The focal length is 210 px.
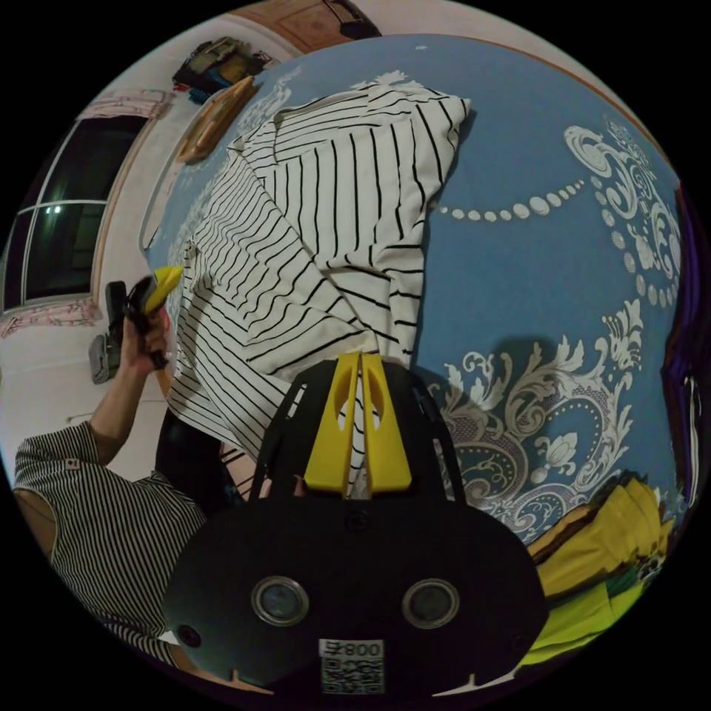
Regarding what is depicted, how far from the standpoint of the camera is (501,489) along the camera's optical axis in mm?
211

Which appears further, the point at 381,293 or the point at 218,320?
the point at 218,320

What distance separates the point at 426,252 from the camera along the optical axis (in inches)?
8.60

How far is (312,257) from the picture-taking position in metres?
0.300

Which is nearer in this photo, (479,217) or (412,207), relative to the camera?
(479,217)

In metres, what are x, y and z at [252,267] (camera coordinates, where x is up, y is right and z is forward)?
(0.188, -0.213, 0.366)

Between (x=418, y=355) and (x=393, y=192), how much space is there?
8.60 inches

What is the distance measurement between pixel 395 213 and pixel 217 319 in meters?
0.425

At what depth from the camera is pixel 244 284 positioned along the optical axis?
38.5 cm

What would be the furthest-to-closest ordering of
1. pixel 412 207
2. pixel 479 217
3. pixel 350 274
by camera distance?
pixel 350 274
pixel 412 207
pixel 479 217

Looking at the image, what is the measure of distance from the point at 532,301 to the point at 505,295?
1.12 inches

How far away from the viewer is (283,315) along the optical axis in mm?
331

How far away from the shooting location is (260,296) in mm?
366

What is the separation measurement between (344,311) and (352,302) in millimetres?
17

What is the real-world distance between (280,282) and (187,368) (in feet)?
1.731

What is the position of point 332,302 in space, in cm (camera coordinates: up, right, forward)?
(8.3, -3.5, 28.7)

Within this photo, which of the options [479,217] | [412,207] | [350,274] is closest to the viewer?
[479,217]

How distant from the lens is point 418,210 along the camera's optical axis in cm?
20.7

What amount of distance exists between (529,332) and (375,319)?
180 mm

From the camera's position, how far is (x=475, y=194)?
17.7 centimetres

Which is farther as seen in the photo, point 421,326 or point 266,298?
point 266,298

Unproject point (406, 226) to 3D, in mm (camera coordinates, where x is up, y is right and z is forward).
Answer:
(162, 59, 215)

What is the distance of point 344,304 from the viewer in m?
0.279
